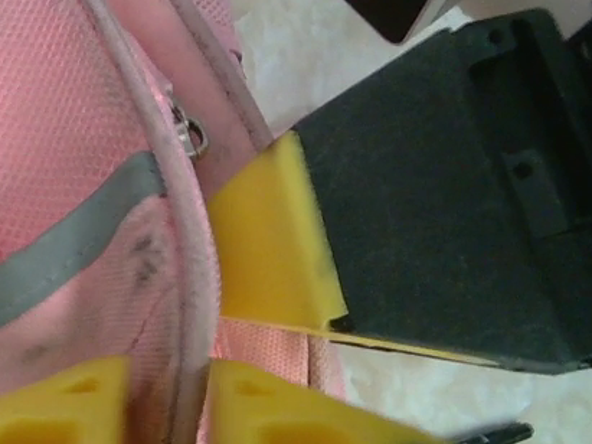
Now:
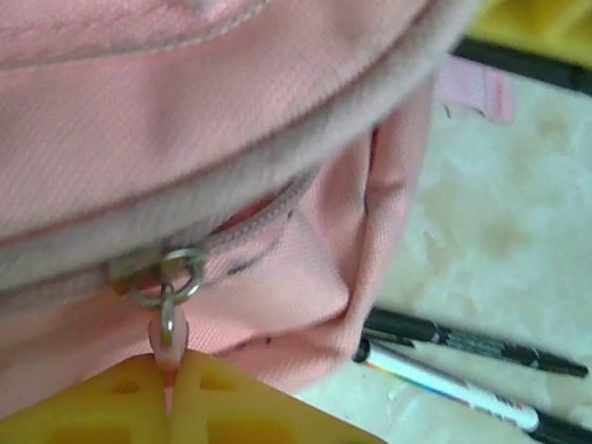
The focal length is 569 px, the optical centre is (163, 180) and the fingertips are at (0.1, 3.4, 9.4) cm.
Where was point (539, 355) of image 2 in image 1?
[488, 438]
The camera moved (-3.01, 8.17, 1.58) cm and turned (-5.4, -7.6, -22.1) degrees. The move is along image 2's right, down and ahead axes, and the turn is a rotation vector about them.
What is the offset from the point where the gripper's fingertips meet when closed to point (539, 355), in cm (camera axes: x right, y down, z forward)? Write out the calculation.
Same point in image 1: (488, 438)
Lens distortion: small
With the camera's turn undone = (488, 438) rotated by (5.4, 7.6, 22.1) degrees = (457, 512)
Disparity in y = 512 - 355 = 157 px
Pixels from centre = 512 - 180 = 332 px
Depth = (focal length * move down - pixels from centre * move ahead) / disparity = (569 * 8.17 - 332 * 1.58) / 157 = (4648.73 - 524.56) / 157 = 4124.17 / 157 = 26.3 cm
Right of the camera: about 17.7 cm
Down from the camera: about 8.2 cm
From the fingertips = (right, down, depth) - fingertips = (17.7, 8.2, 26.3) - (0.1, 3.4, 9.4) = (17.6, 4.8, 16.9) cm
Between the fingers? no
